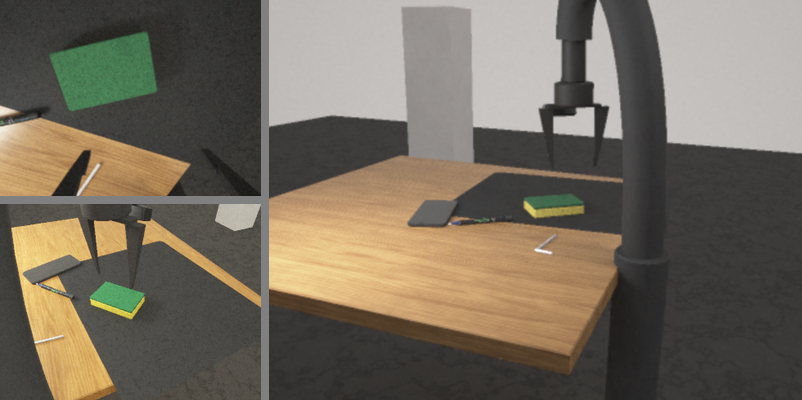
Between the sponge seen at (105, 71) and the spot at (51, 141), the one that comes first in depth is the sponge seen at (105, 71).
The spot at (259, 70) and the spot at (118, 25) are 200 mm apart.
The range from the camera to the hex key seen at (84, 185) is 256 mm.
Seen from the camera, the spot at (196, 58) lies at a depth of 197 mm.
The actual distance between the hex key seen at (84, 185) and the sponge seen at (105, 71) is close to 198 mm.
As the crow flies, the spot at (53, 184) to the spot at (196, 58) is 293 mm.
Along the camera's viewing axis, the spot at (259, 70) is 211 mm out.
Relative to the camera, the spot at (16, 20) sits at a depth of 160 mm.
